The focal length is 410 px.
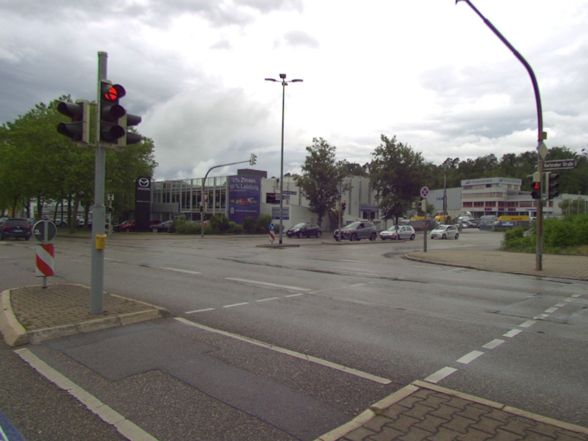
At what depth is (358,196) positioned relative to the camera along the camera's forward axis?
6032 cm

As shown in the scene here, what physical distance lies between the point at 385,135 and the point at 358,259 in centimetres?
4242

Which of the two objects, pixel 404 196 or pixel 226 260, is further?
pixel 404 196

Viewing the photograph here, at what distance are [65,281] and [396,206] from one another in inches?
1940

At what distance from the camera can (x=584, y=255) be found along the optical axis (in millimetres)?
16282

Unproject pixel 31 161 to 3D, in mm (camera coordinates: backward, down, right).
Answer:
(-39686, -5366, -24349)

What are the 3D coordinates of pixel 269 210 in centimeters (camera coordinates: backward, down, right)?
(-5166, -123, -300)

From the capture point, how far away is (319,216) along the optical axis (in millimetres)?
51260

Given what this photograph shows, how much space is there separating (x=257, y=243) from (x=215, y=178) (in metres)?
24.5

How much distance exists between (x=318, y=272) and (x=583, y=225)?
14.6 m

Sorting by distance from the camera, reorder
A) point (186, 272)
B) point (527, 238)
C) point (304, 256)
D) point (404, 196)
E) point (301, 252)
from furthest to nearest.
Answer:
point (404, 196)
point (527, 238)
point (301, 252)
point (304, 256)
point (186, 272)

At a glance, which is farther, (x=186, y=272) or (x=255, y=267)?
(x=255, y=267)

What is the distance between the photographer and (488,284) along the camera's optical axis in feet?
31.2

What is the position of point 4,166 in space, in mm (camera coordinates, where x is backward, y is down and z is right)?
(-38616, -4810, -25993)

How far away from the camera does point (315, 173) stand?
48.9 meters

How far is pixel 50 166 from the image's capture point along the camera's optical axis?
125ft

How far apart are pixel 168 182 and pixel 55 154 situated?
848 inches

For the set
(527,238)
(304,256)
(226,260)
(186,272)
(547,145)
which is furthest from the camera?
(527,238)

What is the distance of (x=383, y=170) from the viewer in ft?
192

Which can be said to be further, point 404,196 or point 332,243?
point 404,196

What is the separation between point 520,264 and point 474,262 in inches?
66.2

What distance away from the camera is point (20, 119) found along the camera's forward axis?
47427mm

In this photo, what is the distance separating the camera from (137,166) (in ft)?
141
